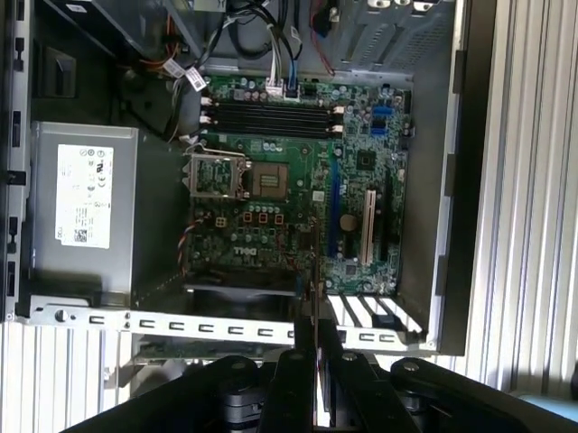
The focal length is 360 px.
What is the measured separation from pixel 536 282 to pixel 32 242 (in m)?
0.537

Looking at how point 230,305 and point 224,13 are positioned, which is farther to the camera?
point 224,13

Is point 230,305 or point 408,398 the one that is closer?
point 408,398

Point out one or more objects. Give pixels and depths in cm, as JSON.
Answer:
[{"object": "motherboard", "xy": [272, 226], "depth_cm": 42.0}]

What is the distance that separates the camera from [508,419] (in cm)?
8.2

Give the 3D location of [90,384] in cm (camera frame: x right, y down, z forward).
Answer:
(-24.6, 20.4, 43.7)

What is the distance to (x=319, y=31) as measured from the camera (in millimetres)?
385

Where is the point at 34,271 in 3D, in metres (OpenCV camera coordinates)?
(-0.198, 0.040, 0.275)

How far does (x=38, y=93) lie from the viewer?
0.271 metres

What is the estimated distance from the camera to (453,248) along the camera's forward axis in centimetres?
26.5

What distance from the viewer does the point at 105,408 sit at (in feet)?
1.448

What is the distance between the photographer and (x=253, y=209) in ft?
1.351

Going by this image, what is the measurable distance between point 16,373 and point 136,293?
0.291m

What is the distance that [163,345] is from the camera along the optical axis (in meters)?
0.394

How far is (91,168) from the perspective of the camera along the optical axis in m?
0.273

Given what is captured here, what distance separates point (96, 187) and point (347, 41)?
26.3 cm

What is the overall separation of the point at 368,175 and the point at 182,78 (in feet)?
0.771

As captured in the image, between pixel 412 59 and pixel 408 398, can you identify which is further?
pixel 412 59
